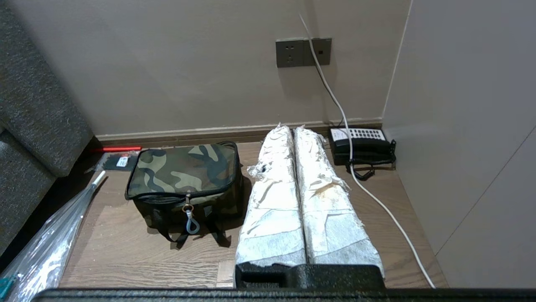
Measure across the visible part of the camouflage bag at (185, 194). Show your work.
Physical span ≈ 32.9 cm
Endpoints: (125, 197), (243, 193)
Apparent span = √((243 − 125)² + (197 − 193)²) = 118 px
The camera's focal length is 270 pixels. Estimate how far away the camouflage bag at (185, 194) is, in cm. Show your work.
Distance = focal length × physical span ÷ apparent span = 270 × 32.9 ÷ 118 = 75.3 cm
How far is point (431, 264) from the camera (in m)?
0.722
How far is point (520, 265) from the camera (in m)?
0.481
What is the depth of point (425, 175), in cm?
77.3
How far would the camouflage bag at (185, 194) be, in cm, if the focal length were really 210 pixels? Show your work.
Distance = focal length × physical span ÷ apparent span = 210 × 32.9 ÷ 118 = 58.6 cm
